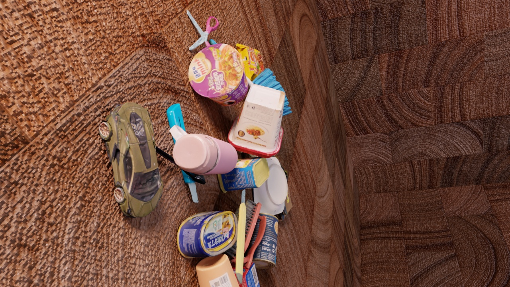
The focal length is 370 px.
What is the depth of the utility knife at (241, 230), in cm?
70.3
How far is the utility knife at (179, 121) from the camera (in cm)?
64.3
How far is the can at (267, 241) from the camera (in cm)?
84.5
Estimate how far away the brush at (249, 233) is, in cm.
76.9
